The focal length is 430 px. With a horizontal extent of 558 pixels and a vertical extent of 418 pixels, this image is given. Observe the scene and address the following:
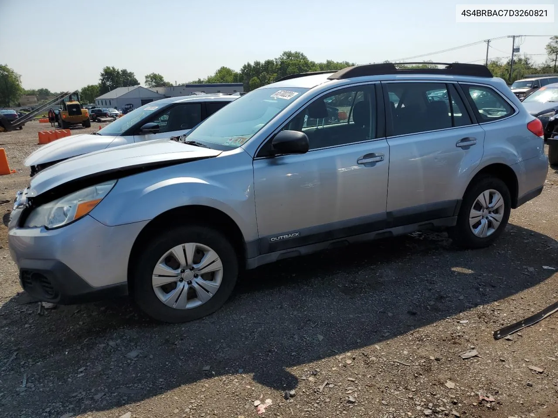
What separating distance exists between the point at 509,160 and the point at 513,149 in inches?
5.8

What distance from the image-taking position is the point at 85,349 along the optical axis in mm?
3078

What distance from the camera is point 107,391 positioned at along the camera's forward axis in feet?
8.69

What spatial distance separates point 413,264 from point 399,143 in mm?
1266

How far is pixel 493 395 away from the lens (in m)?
2.54

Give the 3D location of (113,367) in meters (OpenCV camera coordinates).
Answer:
(-1.11, 1.06, 2.88)

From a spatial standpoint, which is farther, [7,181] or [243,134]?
[7,181]

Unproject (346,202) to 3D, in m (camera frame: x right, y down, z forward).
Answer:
(0.59, -0.06, 3.79)

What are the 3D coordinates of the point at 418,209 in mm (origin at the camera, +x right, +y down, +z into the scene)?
(1358, 2, 4195)

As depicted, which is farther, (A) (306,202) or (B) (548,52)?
(B) (548,52)

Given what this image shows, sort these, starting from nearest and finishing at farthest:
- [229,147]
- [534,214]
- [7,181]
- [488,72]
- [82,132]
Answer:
[229,147], [488,72], [534,214], [7,181], [82,132]

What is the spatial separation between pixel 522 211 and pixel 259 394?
16.9ft

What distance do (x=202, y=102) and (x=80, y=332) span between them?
16.0ft

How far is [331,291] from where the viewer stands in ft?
12.6

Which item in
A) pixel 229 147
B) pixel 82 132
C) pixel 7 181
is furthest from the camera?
pixel 82 132

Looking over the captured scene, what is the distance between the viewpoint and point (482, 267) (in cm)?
428

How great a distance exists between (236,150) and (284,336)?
4.92 feet

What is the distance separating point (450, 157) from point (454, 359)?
6.80ft

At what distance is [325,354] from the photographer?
295cm

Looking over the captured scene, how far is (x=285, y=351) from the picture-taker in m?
2.99

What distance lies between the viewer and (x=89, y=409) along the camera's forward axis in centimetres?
250

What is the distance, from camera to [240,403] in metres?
2.52

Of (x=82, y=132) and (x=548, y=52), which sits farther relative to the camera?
(x=548, y=52)
